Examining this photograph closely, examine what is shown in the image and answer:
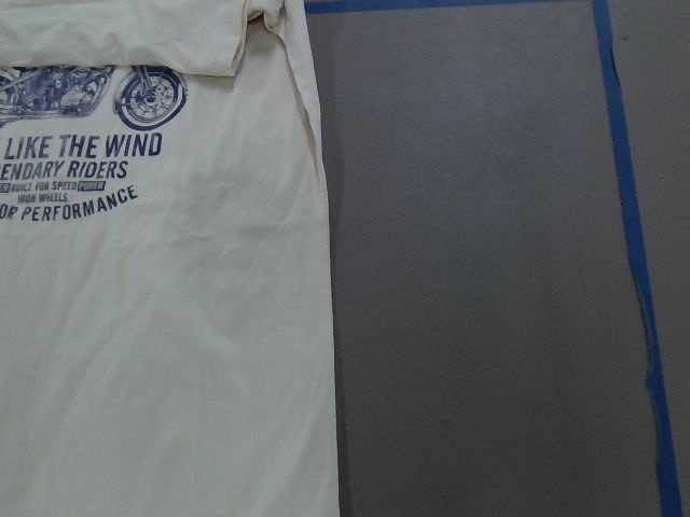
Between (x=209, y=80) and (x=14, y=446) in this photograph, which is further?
(x=209, y=80)

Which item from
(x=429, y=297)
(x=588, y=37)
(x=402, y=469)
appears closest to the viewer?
(x=402, y=469)

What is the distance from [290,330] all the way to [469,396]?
10.6 cm

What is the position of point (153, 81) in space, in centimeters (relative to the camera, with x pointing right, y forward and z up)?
(-13.3, 34.5, 12.2)

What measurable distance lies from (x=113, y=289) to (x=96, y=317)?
1.9 cm

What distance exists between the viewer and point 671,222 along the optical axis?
0.946 feet

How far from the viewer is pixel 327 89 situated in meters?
0.335

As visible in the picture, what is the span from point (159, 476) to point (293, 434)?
7.7 cm

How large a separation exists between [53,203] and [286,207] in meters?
0.152

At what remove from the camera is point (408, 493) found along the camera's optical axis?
259 millimetres

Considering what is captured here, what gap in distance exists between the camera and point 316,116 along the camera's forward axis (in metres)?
0.326

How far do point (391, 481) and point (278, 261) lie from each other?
0.139m

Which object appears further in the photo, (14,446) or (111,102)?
(111,102)

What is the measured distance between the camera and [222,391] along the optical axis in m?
0.282

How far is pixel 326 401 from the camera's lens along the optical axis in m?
0.276

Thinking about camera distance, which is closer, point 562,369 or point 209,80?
point 562,369

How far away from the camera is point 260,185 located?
319 millimetres

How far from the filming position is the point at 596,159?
0.995 feet

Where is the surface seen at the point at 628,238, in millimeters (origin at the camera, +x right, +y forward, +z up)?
(162, 287, 11)

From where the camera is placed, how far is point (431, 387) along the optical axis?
0.274 meters

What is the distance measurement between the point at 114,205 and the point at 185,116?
0.247 feet

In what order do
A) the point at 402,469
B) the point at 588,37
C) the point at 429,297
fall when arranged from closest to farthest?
the point at 402,469, the point at 429,297, the point at 588,37

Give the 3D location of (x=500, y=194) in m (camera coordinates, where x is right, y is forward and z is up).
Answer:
(0.094, 0.302, 0.038)
